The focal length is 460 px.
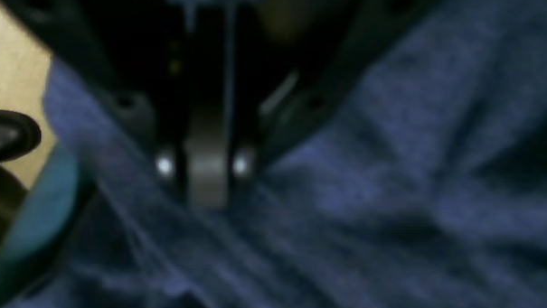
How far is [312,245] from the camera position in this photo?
13.5cm

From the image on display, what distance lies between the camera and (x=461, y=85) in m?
0.121

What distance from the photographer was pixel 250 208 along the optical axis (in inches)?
5.35

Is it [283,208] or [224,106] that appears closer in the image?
[224,106]

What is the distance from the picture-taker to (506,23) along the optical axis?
4.59 inches

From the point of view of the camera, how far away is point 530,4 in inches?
4.52

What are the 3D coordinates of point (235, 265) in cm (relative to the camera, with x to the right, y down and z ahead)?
(-1.1, 3.2, 13.3)

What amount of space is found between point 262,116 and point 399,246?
6.2 centimetres

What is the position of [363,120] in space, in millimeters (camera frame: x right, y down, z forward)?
(25, -9, 129)

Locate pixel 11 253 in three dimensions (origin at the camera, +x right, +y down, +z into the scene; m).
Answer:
(-0.106, 0.041, 0.184)

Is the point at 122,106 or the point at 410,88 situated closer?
the point at 122,106

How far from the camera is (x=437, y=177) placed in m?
0.126

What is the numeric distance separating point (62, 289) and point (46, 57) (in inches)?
37.82

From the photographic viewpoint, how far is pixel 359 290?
13.3cm

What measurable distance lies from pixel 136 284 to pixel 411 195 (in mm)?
89

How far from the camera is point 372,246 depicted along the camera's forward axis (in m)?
0.132

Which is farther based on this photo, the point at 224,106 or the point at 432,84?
the point at 432,84

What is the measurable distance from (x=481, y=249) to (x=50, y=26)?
110 mm

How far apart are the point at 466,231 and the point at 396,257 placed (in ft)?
0.059

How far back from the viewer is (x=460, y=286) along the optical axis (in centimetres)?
12.7
